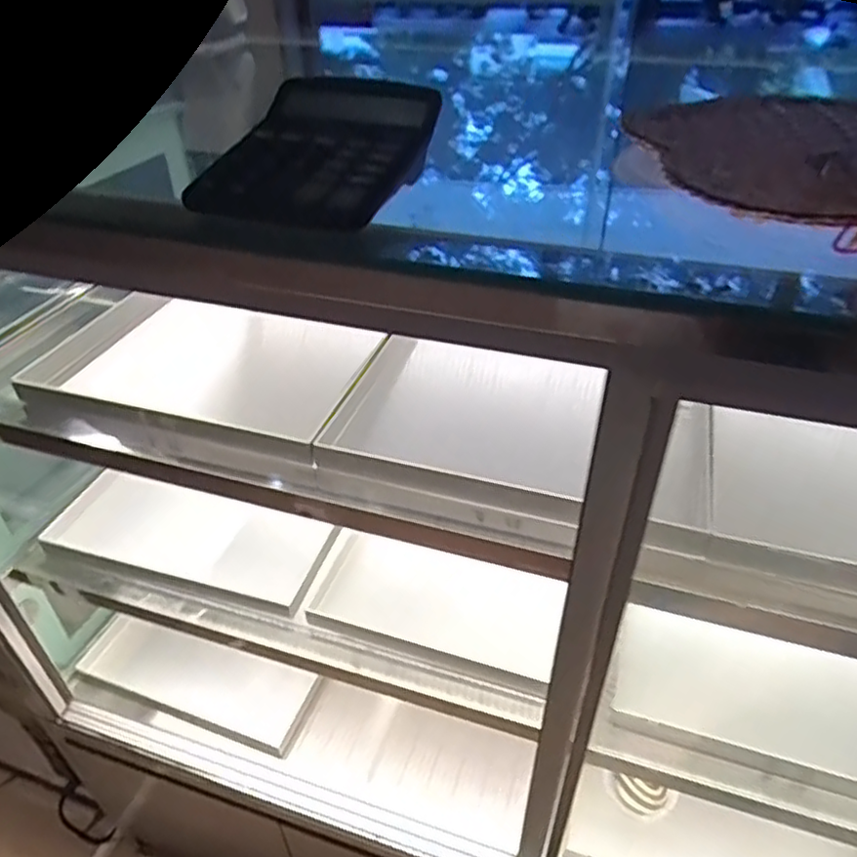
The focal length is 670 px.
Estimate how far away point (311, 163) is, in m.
0.404
